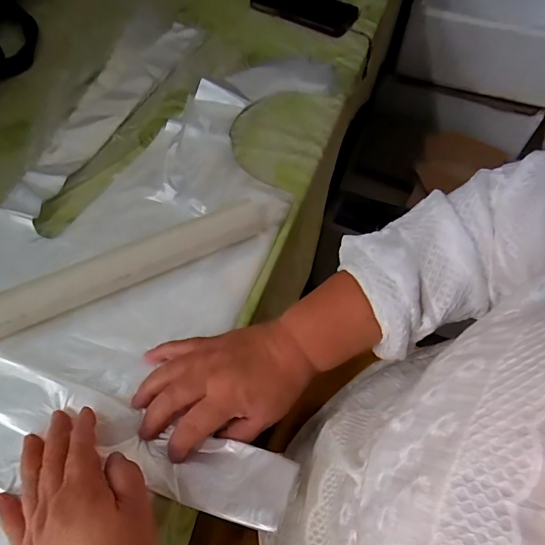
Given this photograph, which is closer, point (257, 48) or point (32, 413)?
point (32, 413)

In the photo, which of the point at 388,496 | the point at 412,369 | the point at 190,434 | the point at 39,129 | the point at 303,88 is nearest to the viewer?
the point at 388,496

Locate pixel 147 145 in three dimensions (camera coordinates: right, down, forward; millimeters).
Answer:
(-163, -161, 560)

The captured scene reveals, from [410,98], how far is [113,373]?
3.459ft

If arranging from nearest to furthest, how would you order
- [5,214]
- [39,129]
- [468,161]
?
1. [5,214]
2. [39,129]
3. [468,161]

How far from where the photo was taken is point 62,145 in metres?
0.537

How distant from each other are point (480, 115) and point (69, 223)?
105.6 centimetres

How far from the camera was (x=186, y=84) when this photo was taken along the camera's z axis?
0.606 meters

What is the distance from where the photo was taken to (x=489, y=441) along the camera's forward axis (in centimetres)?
19.6

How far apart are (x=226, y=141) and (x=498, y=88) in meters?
0.849

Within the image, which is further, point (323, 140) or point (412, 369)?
point (323, 140)

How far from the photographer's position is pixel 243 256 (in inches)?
18.26

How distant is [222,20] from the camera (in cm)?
70.7

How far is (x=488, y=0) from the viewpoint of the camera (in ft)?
4.174

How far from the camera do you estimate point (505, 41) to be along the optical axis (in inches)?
38.43

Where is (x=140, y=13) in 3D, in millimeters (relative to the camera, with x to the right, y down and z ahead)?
(-197, -377, 662)

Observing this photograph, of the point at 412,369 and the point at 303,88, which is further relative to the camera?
the point at 303,88

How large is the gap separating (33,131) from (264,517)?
1.771 ft

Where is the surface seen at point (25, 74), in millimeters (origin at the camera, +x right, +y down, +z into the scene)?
(-348, -274, 613)

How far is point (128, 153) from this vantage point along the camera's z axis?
0.548m

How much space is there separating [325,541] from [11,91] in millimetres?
672

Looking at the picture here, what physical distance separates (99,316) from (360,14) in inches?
25.11

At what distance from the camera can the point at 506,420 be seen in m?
0.197
